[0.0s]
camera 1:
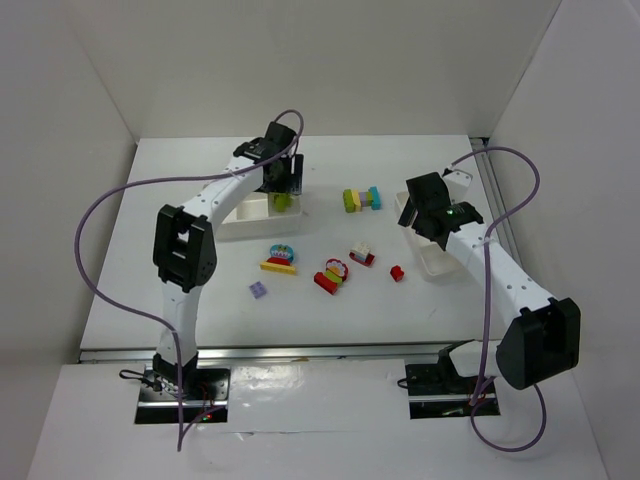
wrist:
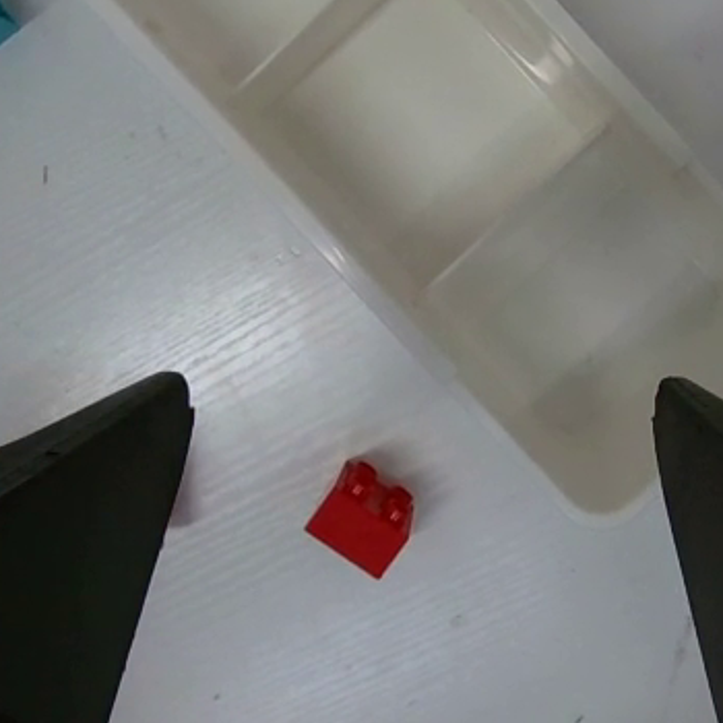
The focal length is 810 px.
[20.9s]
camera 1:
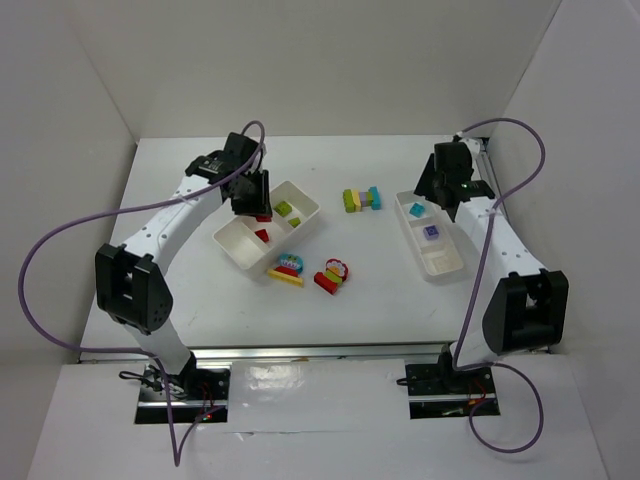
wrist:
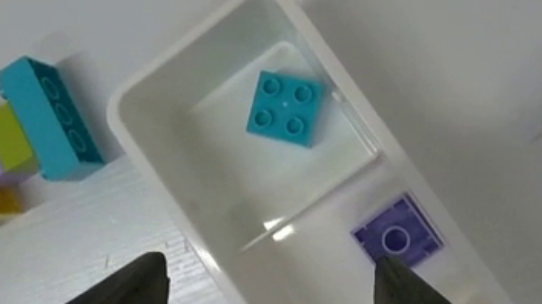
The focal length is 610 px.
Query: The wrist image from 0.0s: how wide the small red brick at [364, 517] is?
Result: about 31 mm
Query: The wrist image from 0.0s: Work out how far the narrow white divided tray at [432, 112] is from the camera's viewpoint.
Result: about 290 mm
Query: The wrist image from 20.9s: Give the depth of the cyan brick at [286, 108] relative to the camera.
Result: about 298 mm
